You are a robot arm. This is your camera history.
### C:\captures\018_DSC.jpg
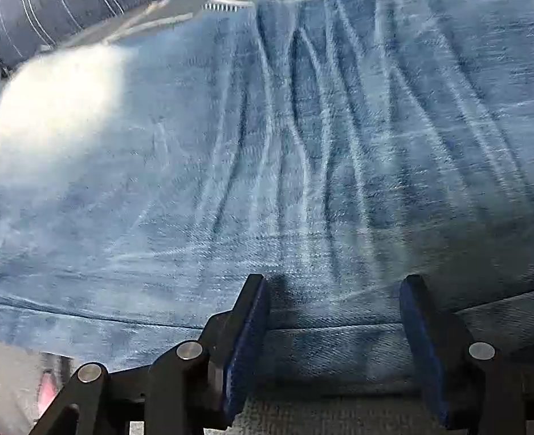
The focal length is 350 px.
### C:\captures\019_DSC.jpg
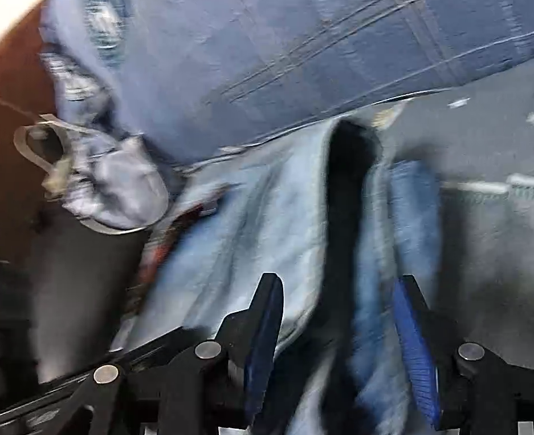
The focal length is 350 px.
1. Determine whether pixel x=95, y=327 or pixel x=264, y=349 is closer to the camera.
Pixel x=264, y=349
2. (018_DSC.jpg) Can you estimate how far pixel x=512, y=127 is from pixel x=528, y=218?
41mm
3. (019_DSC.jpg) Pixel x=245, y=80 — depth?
385mm
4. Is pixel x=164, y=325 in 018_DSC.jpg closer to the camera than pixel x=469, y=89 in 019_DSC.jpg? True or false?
True
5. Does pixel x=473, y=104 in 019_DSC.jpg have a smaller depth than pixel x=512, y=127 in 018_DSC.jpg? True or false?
False
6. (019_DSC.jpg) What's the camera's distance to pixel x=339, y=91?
344mm
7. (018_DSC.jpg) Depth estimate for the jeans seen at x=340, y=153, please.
131mm
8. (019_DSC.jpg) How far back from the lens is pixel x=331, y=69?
327mm
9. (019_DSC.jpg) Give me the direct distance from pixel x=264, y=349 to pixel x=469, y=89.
279mm
